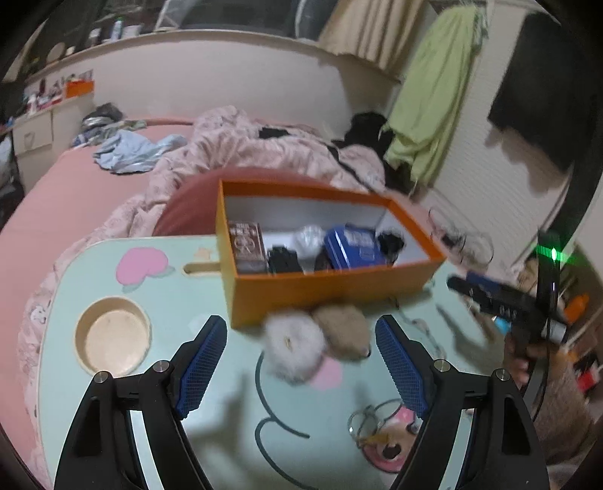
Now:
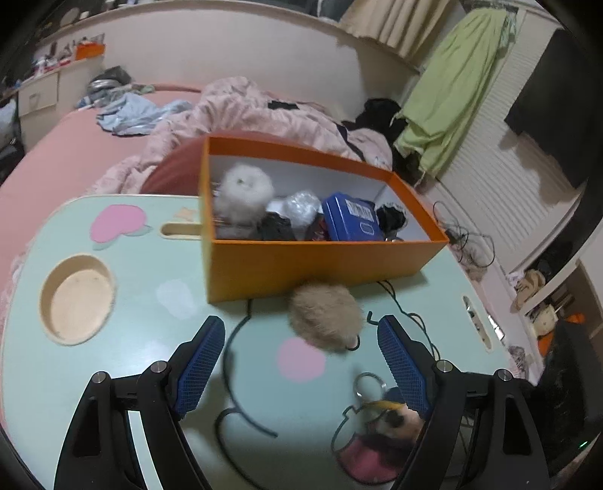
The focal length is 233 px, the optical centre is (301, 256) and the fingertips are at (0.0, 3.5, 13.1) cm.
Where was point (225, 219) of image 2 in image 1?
[242, 256]
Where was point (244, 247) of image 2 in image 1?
[265, 281]
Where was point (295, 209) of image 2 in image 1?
[303, 243]
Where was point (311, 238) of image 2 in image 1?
[320, 268]
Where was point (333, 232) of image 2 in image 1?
[336, 263]
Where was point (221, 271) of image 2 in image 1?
[244, 302]
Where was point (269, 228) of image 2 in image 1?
[277, 261]
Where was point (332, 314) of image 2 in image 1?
[344, 330]
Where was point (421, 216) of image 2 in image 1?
[419, 235]
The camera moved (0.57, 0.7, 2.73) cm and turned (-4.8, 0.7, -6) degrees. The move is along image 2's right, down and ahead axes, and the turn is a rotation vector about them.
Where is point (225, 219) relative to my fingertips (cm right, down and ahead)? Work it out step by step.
Match in image 1: (242, 256)
Lens distortion: too large to triangulate
Depth ≈ 17.7 cm
Right of the camera ≈ -6.0 cm
Down from the camera ≈ -3.0 cm
From the fingertips = (right, down, depth) - fingertips = (-6.0, -3.0, 17.7) - (0.0, 3.5, 13.1) = (-6.0, -6.5, 4.6) cm
Would closing now pinch that exact spot? no
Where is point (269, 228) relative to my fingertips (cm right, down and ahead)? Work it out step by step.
Match in image 1: (277, 261)
Lens distortion: small
With the camera's turn undone = (277, 261) rotated by (4.8, -0.7, 6) degrees = (275, 239)
Shift in y = 239 - 228 = 11 px
Pixels from centre = 239 - 256 = -17 px
Depth = (focal length · move down - pixels from centre · move ahead) / shift = (233 · 0.7 - (-17) · 2.73) / 11 = (163.1 - (-46.41)) / 11 = 209.51 / 11 = 19.0 cm
Right of the camera = (x - centre x) · depth / focal length = (269 - 301) · 19.0 / 233 = -2.6 cm
Down from the camera = (y - centre y) · depth / focal length = (228 - 256) · 19.0 / 233 = -2.3 cm
From the fingertips = (right, down, depth) - fingertips = (-2.6, -2.3, 19.0) - (0.0, 3.5, 13.1) = (-2.6, -5.8, 5.9) cm
Would closing now pinch that exact spot? no
